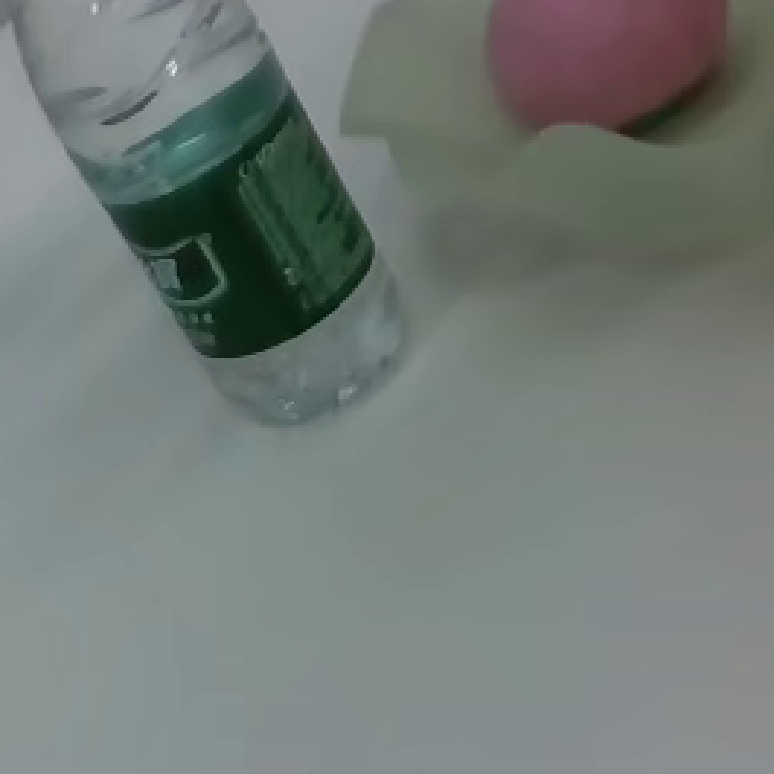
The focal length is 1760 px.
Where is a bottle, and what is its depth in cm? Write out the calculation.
Position in the image: (149, 62)
Edges: (77, 162), (271, 51)
Size in the image = √((271 - 77)² + (162 - 51)²) = 224 px
Real size ≈ 5.6 cm
Depth = focal length · real size / size in the image = 1760 · 5.6 / 224 = 44.0 cm
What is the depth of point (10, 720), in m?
0.47
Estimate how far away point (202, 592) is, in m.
0.47
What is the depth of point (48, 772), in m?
0.45
